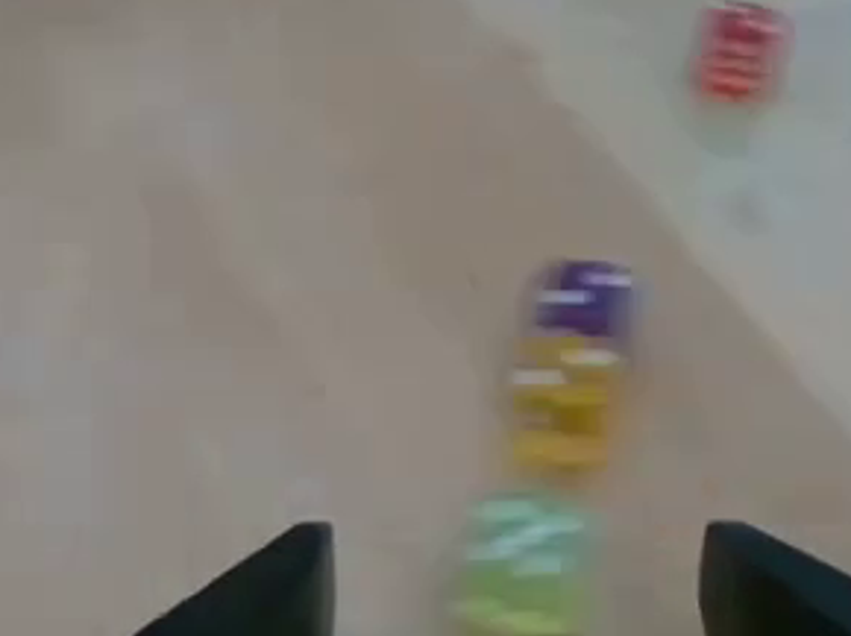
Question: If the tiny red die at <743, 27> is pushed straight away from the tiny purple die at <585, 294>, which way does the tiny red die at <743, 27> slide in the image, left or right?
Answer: right

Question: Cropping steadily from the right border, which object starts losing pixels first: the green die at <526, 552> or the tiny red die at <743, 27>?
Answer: the tiny red die

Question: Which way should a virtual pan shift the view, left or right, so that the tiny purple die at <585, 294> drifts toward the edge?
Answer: left

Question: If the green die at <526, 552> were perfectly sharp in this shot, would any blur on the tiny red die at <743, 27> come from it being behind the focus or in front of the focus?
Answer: behind the focus

